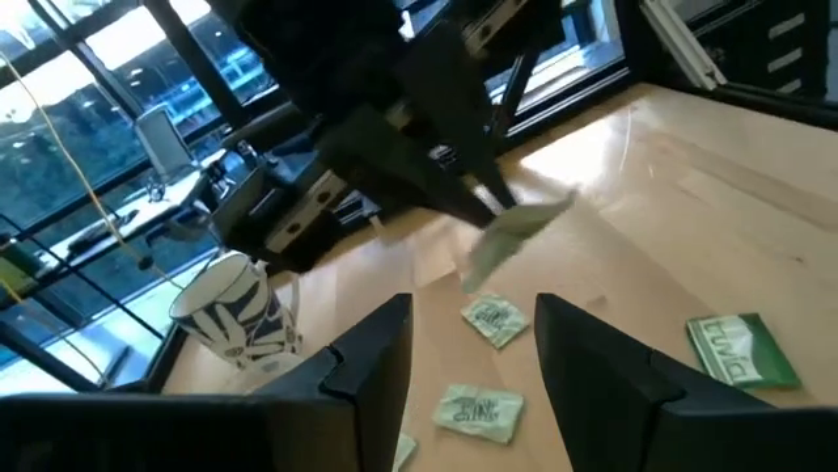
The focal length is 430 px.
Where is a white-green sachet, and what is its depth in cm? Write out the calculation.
Position in the image: (478, 412)
Edge pixels: (472, 434), (483, 389)
Apparent size = sqrt((483 - 472)^2 + (434 - 389)^2) = 46 px
Physical size: about 3.1 cm
Depth = focal length * physical size / apparent size = 430 * 3.1 / 46 = 29.0 cm
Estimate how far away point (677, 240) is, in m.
0.328
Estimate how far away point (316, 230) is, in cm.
21.3
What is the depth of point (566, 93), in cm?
60.1
